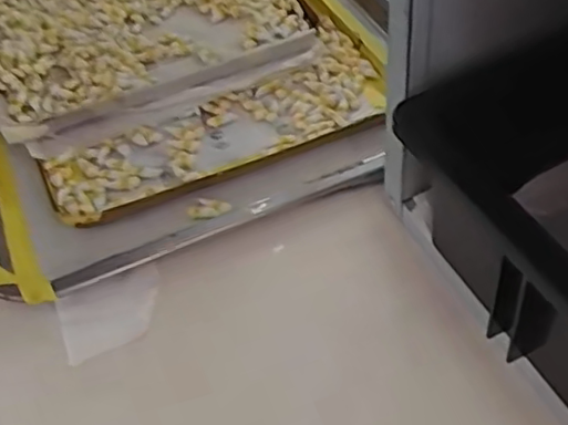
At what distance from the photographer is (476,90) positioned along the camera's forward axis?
1.178 feet

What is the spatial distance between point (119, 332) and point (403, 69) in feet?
0.67

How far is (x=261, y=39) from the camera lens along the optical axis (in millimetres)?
509

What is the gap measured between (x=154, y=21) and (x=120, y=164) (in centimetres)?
13.6

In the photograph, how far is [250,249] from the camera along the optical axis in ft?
1.37

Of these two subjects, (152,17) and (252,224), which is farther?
(152,17)

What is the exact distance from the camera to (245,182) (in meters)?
0.44

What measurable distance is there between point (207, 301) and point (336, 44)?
0.23 metres

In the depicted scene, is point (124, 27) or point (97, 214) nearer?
point (97, 214)

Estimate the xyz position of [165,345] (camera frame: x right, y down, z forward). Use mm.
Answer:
(-62, 70, 379)

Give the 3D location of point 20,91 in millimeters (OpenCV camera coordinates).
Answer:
(-177, -82, 482)

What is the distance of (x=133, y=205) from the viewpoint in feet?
1.42

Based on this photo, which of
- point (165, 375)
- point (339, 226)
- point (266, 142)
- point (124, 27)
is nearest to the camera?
point (165, 375)

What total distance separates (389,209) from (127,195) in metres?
0.16

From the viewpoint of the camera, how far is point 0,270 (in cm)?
40.1

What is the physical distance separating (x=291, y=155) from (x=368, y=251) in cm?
8.9

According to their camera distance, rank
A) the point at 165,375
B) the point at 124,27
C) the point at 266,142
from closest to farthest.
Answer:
1. the point at 165,375
2. the point at 266,142
3. the point at 124,27

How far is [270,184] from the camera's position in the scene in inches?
17.30

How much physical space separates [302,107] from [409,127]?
156 mm

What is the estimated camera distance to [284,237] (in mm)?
421

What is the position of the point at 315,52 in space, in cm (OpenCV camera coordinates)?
(2.2, -11.6, 50.4)

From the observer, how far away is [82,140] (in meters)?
0.47

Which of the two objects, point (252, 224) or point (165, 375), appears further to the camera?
point (252, 224)
